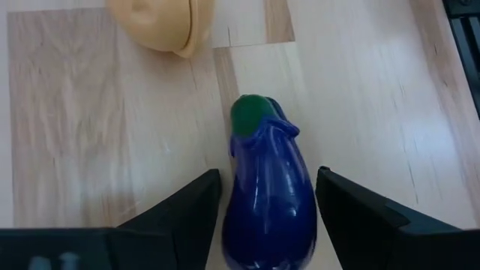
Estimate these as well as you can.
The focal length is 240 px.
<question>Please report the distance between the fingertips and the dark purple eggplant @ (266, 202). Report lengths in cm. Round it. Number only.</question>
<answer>3</answer>
